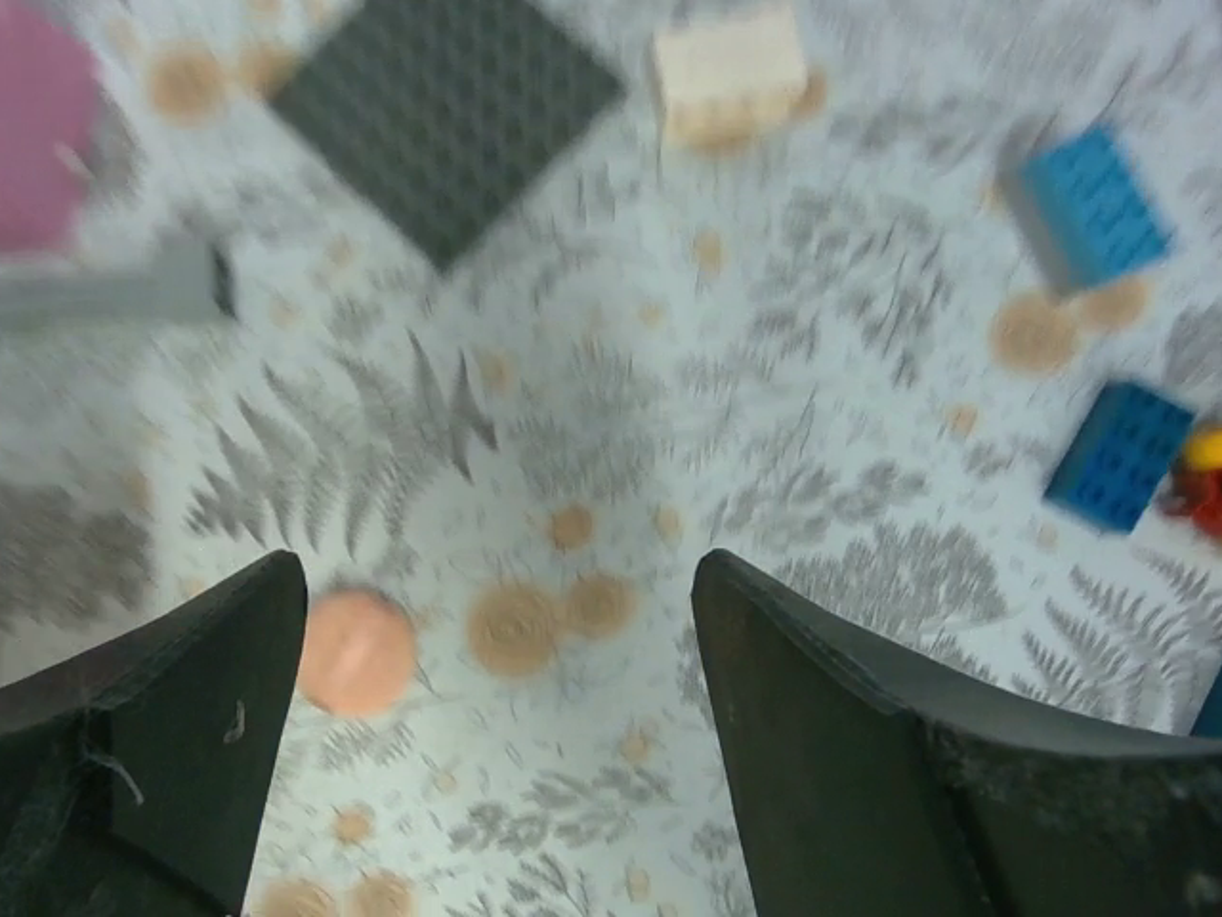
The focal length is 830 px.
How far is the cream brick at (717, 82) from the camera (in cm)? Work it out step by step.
True size ~ 6.8 cm
Edge pixels: (660, 93), (809, 66)
Apparent size = sqrt((809 - 660)**2 + (93 - 66)**2) = 151 px
Depth = focal length * true size / apparent size = 830 * 6.8 / 151 = 37.4 cm
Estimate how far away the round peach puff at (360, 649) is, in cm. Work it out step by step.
True size ~ 5.8 cm
Edge pixels: (349, 717), (370, 590)
Apparent size = sqrt((370 - 349)**2 + (717 - 590)**2) = 129 px
Depth = focal length * true size / apparent size = 830 * 5.8 / 129 = 37.3 cm
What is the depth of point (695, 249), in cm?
39.5
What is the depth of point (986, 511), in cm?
38.1
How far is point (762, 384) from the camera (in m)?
0.389
